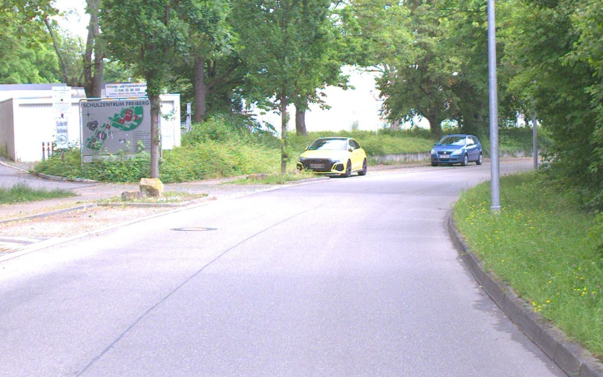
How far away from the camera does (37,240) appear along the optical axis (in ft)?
71.4

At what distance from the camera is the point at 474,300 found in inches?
582

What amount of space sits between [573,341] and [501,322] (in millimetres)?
2462

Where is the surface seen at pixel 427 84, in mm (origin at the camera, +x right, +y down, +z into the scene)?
(6498, -5318, 78360)

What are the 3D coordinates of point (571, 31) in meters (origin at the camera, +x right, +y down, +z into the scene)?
(4.34, -2.51, 24.34)

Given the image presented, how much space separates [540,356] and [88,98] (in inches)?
1963

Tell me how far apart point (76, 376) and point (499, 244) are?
817 cm

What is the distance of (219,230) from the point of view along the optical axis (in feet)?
81.5

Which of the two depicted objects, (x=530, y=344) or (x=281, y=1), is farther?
(x=281, y=1)

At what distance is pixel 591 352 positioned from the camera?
10.0m

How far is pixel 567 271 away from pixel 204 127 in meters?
44.3

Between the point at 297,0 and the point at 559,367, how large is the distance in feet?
126

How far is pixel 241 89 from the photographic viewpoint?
70.7 meters

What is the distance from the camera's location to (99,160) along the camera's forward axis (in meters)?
48.1

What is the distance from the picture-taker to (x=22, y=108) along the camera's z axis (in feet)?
198

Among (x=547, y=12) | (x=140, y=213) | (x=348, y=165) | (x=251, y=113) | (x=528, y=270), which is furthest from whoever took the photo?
(x=251, y=113)

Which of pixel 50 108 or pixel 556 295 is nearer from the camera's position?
pixel 556 295

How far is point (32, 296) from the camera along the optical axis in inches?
578

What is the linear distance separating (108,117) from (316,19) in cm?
744

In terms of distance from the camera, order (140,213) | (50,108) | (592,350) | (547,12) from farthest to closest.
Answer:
(50,108) → (140,213) → (547,12) → (592,350)

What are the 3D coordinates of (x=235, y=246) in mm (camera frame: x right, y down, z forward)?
(-924, 820, 21304)

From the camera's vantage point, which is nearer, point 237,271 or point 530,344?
point 530,344

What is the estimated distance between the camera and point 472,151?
7012 centimetres
